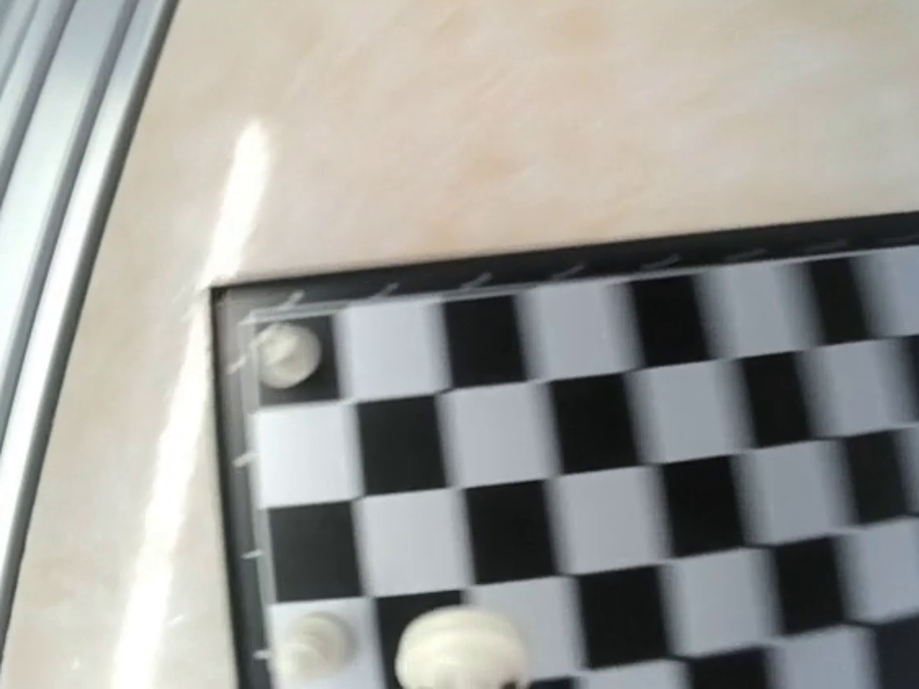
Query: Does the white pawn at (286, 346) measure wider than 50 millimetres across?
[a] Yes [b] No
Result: b
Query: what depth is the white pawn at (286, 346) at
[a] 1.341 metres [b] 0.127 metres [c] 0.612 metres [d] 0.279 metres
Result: d
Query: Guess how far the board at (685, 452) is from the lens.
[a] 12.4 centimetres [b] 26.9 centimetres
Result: b
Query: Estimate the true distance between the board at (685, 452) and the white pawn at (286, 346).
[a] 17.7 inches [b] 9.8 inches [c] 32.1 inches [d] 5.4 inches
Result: d
